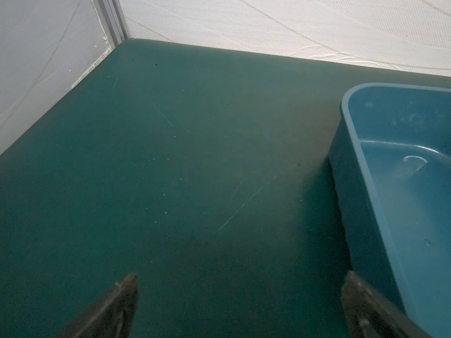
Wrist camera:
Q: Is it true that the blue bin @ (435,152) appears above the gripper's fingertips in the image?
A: yes
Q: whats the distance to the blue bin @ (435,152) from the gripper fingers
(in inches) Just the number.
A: 10.3
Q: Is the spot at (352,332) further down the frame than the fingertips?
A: yes
